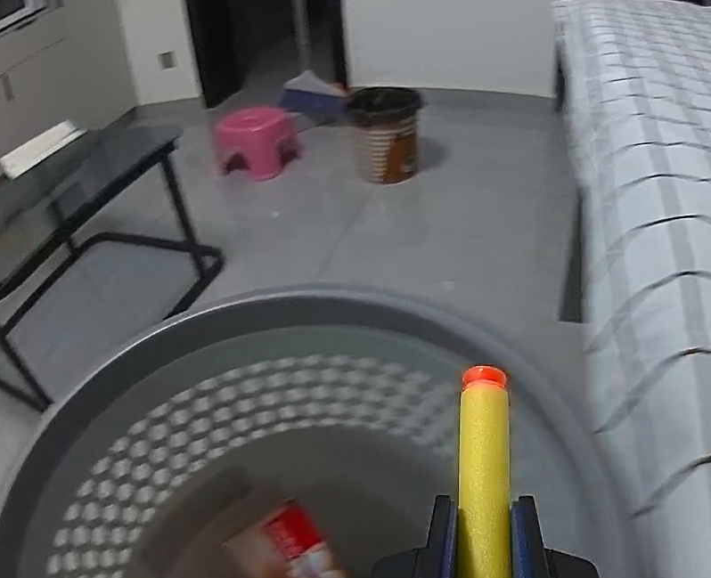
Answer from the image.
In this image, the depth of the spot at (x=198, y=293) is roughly 1.488 m.
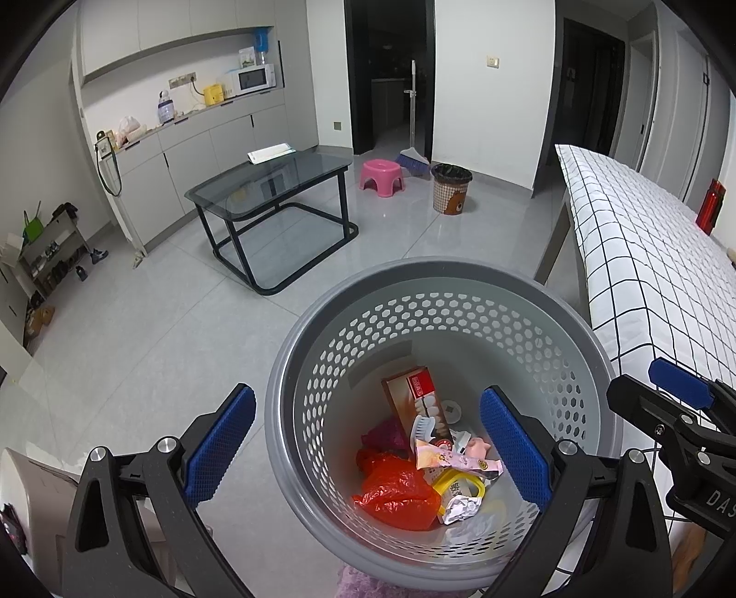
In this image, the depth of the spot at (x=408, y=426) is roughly 0.299 m.
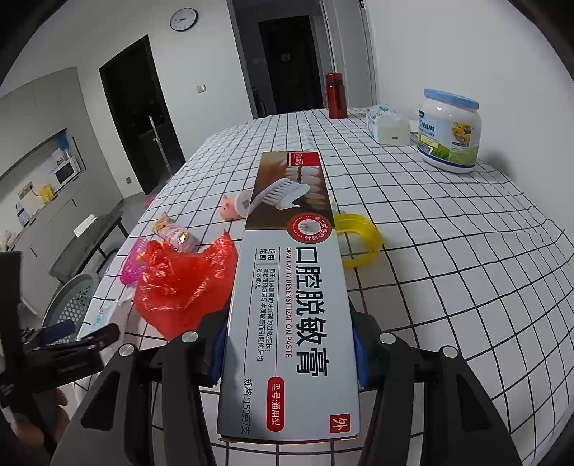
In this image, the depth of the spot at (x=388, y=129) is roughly 0.433 m.
